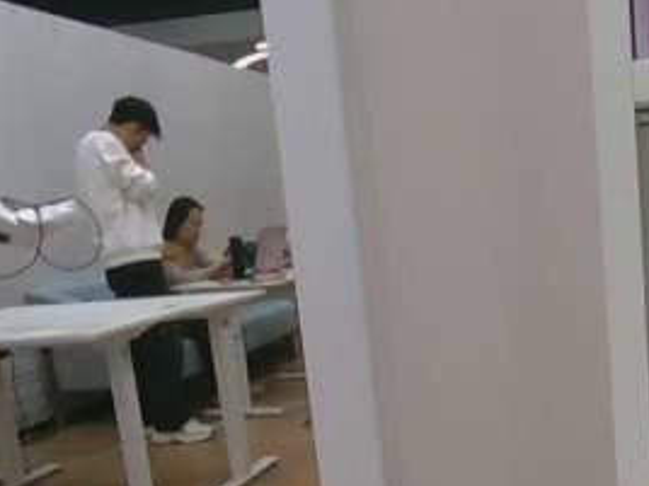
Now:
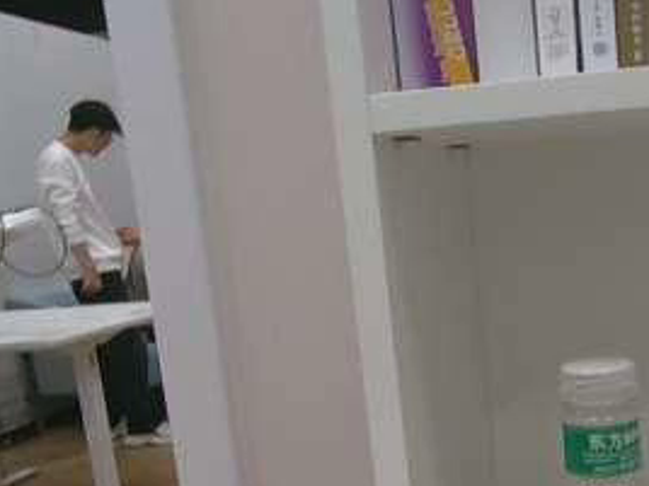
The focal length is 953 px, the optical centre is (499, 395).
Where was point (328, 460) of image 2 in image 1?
[476, 451]
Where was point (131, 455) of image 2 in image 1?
[160, 452]
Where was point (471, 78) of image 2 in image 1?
out of view
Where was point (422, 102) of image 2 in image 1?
out of view
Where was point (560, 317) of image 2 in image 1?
out of view
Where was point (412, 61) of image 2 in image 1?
out of view
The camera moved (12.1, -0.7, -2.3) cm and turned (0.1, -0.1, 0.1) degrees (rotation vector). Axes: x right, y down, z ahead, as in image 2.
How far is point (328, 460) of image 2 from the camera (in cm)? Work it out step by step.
Match in image 1: (476, 451)
Lens distortion: small
Without the rotation = (476, 451) rotated by (-0.1, 0.1, -0.1) degrees = (478, 453)
Disparity in x = 478 - 328 = 150 px
Pixels from centre = 478 - 499 = -21 px
Depth = (focal length * move right - pixels from centre * move ahead) / disparity = (953 * 12.1 - (-21) * (-2.3)) / 150 = (11531.3 - 48.3) / 150 = 11483 / 150 = 76.6 cm
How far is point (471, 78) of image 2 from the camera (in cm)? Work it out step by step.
Match in image 1: out of view, so can't triangulate
Estimated depth ~ 49.4 cm
